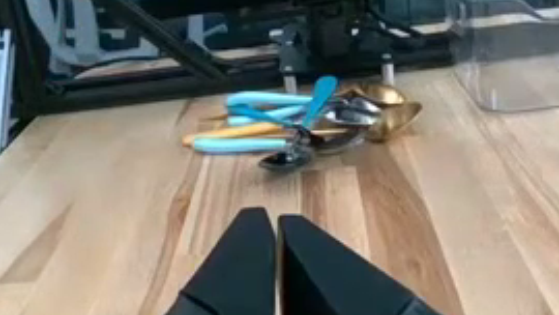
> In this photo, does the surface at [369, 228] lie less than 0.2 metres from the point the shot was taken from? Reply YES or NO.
NO
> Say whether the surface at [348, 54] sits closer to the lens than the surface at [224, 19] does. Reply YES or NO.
YES
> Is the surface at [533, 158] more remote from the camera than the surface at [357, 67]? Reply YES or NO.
NO
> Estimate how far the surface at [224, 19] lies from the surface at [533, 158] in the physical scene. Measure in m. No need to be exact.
0.73 metres
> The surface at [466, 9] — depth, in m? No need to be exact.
0.59 metres
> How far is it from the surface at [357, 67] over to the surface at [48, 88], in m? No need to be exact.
0.36 metres
